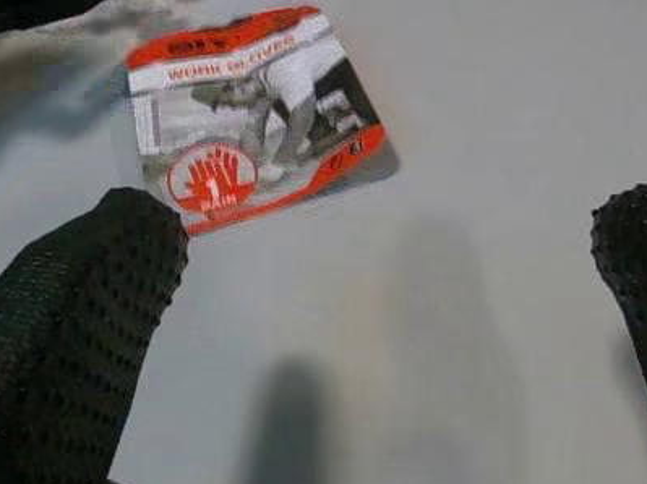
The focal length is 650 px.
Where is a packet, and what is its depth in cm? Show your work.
Position in the image: (255, 115)
Edge pixels: (139, 147), (358, 81)
Apparent size = √((358 − 139)² + (147 − 81)²) = 229 px
Physical size ≈ 7.0 cm
Depth = focal length × physical size / apparent size = 650 × 7.0 / 229 = 19.9 cm
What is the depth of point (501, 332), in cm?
14.6
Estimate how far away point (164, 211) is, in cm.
9.3
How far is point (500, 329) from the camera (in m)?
0.147
